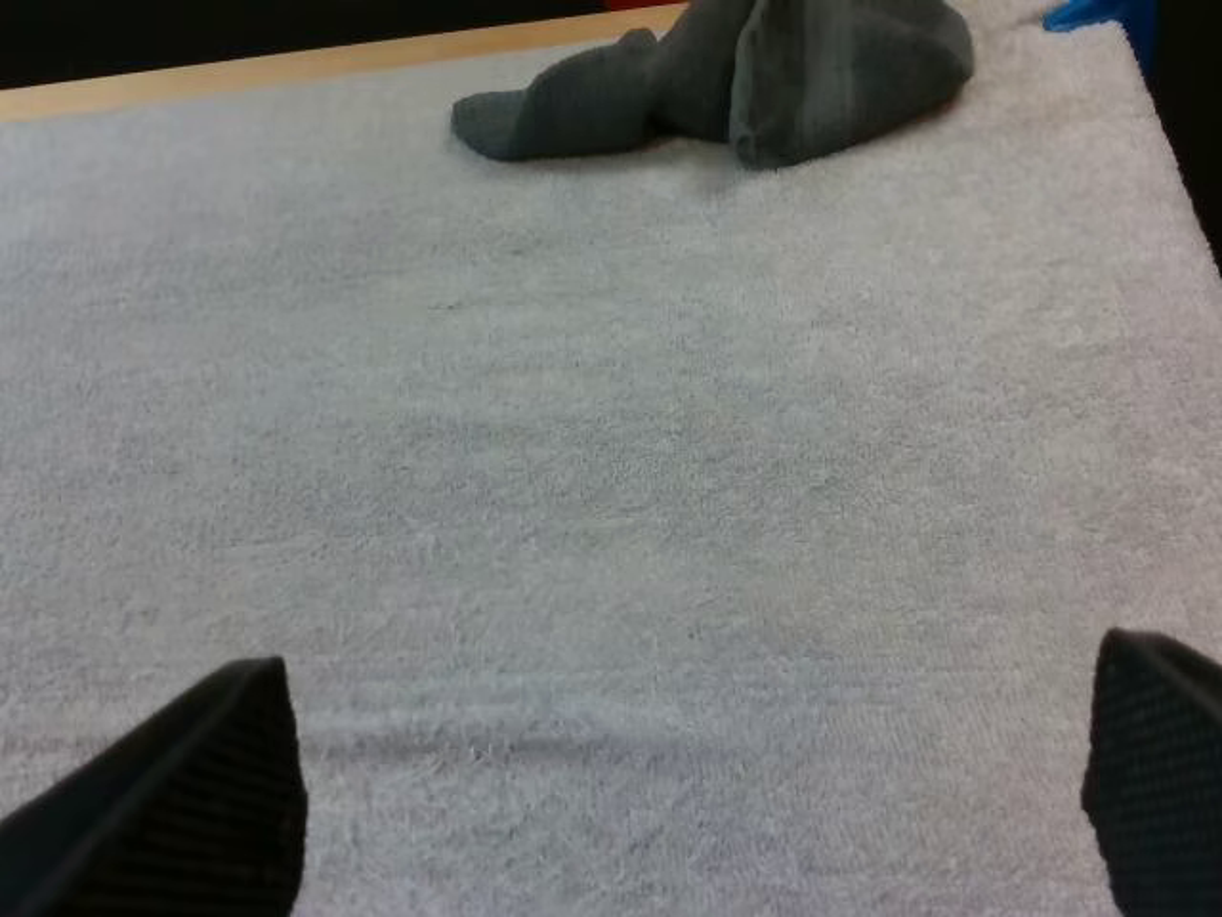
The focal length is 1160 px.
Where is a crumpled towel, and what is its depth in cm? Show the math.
Location: (745, 79)
Endpoints: (529, 85), (963, 85)
Span in the image = 963 - 529 = 434 px
True span ~ 20.7 cm
Distance = focal length * true span / span in the image = 1160 * 20.7 / 434 = 55.3 cm
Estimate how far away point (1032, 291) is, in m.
0.463
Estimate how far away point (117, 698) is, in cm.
41.3
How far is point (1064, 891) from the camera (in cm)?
31.0
